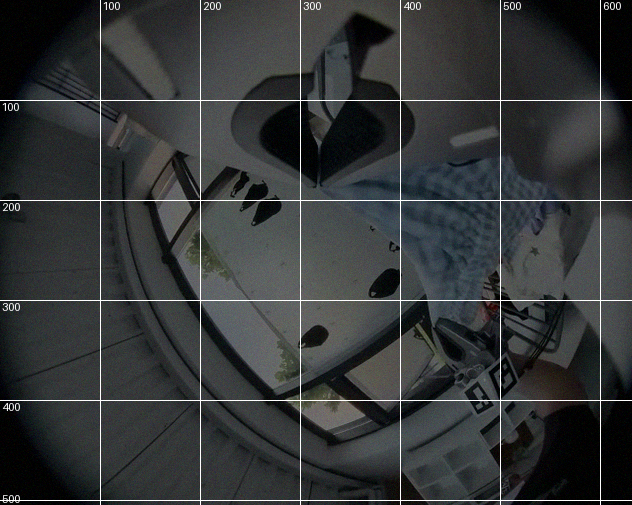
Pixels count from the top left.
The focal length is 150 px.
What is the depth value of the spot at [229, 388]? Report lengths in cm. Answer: 87.5 centimetres
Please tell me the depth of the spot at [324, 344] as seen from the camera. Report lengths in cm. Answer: 102.2 centimetres
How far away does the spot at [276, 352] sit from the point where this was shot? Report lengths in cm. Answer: 108.1 centimetres
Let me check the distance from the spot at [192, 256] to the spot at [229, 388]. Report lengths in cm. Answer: 118.7 centimetres
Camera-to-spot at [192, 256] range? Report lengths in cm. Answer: 115.9 centimetres
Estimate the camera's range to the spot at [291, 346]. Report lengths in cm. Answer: 105.6 centimetres
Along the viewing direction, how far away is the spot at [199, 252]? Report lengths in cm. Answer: 114.3 centimetres
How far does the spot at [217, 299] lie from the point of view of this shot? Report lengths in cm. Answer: 113.2 centimetres
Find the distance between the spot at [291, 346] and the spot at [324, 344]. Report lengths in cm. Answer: 25.5 centimetres
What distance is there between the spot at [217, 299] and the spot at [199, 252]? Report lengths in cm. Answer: 44.5 centimetres
